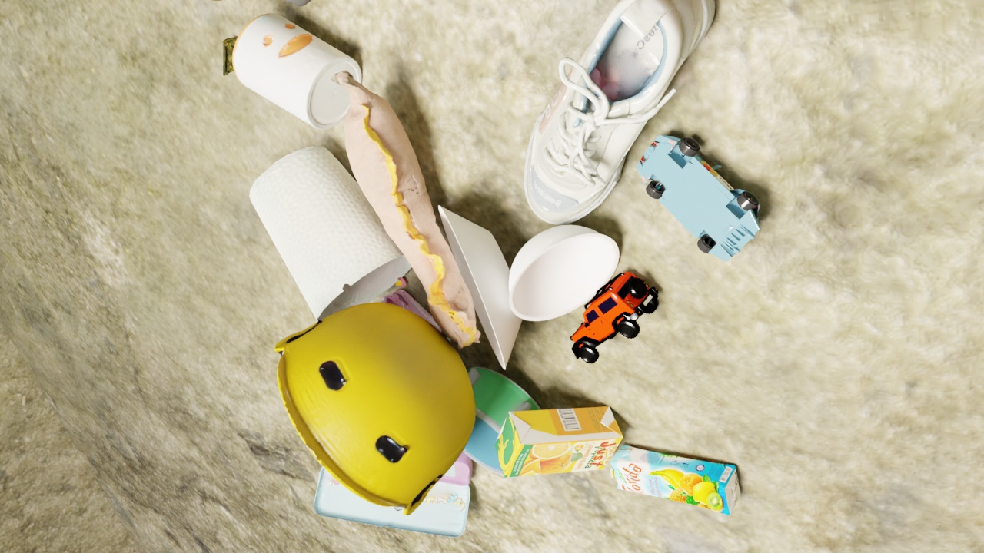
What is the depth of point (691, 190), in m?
0.541
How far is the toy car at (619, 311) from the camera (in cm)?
65.4
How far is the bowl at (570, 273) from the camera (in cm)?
64.3
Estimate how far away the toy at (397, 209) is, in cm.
68.6
